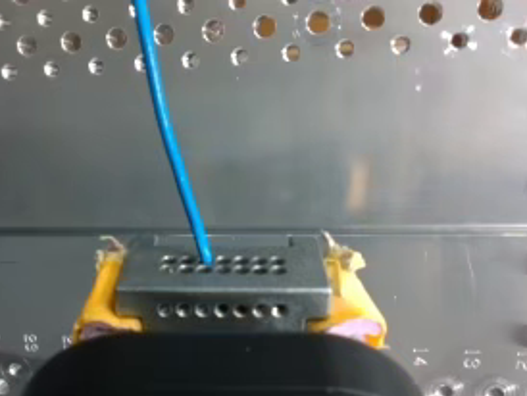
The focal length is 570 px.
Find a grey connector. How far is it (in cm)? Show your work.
Pixel: (220, 275)
Opposite edges: (120, 281), (327, 281)
Span in pixels = 327 - 120 = 207 px
Actual span ≈ 4.4 cm
Depth = focal length * actual span / span in pixels = 570 * 4.4 / 207 = 12.1 cm
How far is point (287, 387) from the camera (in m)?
0.080
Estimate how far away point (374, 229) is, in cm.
23.2
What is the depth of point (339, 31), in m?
0.215
